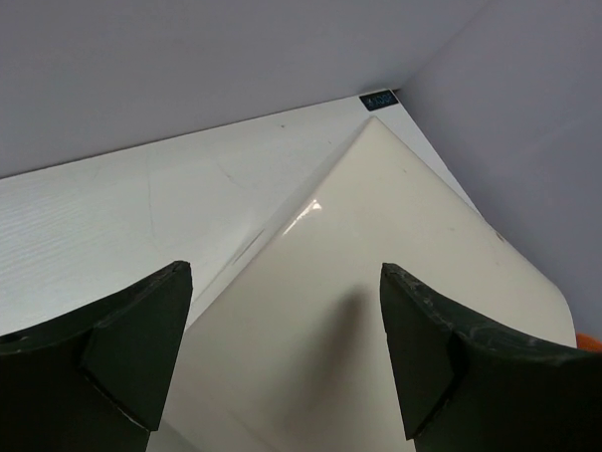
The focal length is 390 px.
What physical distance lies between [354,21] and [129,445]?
0.466 m

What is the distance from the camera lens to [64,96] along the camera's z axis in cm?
29.1

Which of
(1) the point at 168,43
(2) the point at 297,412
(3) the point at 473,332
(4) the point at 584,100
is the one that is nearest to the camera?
(3) the point at 473,332

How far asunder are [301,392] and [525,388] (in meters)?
0.122

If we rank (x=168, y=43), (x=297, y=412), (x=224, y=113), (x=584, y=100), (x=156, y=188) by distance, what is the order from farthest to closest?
(x=584, y=100) > (x=224, y=113) > (x=156, y=188) > (x=168, y=43) > (x=297, y=412)

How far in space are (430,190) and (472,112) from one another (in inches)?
24.21

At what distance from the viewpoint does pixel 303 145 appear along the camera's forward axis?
0.555 meters

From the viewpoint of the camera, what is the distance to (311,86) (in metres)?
0.540

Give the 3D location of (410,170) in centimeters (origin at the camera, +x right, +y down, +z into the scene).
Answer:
(5.9, -3.0, 21.0)

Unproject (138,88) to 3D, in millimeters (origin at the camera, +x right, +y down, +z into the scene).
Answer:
(-140, -119, 334)

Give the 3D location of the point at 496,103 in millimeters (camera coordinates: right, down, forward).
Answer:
(354, -223, 705)

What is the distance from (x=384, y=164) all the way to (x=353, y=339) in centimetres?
8.9

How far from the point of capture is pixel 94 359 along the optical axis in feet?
0.264

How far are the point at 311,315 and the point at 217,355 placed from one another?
42 millimetres

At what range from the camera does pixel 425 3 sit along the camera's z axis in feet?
1.688

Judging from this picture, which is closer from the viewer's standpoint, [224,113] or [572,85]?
[224,113]

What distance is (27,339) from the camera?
0.074 m

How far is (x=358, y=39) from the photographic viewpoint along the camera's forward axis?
0.495 metres

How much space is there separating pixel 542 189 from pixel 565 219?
66mm

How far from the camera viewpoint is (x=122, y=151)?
15.88 inches

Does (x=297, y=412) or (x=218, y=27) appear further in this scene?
(x=218, y=27)

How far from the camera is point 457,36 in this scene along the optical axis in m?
0.707

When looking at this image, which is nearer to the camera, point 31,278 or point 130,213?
point 31,278
